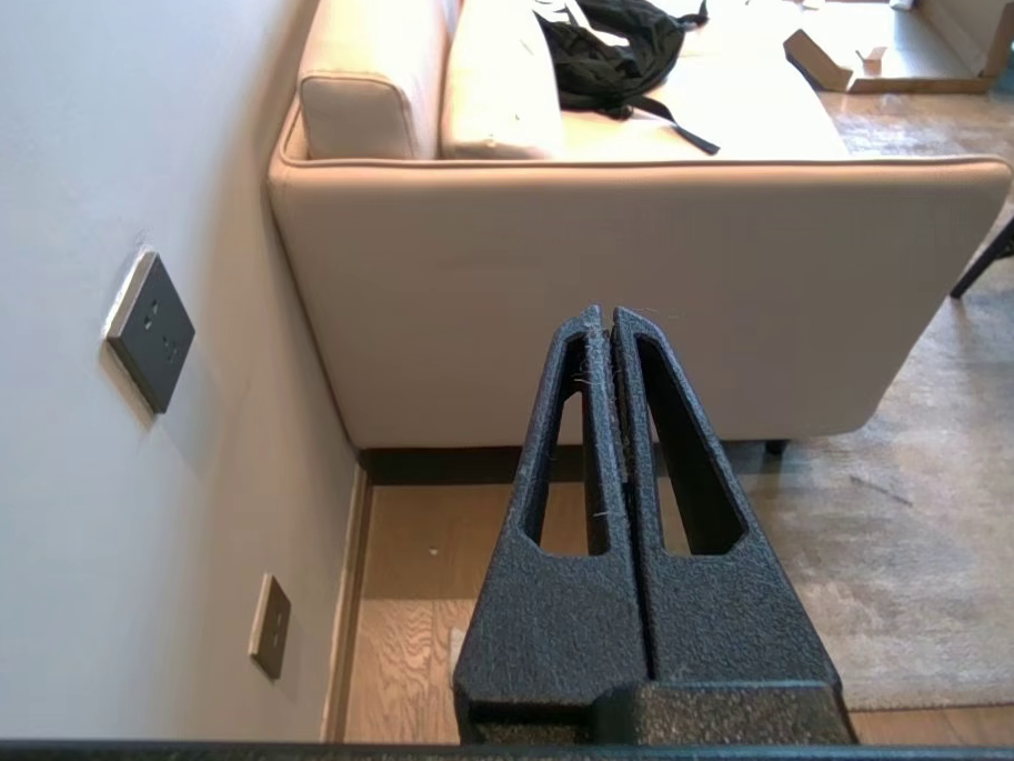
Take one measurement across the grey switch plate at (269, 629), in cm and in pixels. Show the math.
True size ≈ 8.9 cm
Edges: (264, 671), (276, 581)
Apparent size = √((276 − 264)² + (671 − 581)²) = 91 px
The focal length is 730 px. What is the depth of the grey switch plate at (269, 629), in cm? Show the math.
Distance from the camera = focal length × true size / apparent size = 730 × 8.9 / 91 = 71.4 cm
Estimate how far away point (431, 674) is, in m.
1.09
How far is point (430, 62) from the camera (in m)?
0.89
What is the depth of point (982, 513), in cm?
127.4
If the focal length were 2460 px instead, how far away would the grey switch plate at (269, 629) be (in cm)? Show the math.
Distance from the camera = focal length × true size / apparent size = 2460 × 8.9 / 91 = 240.6 cm
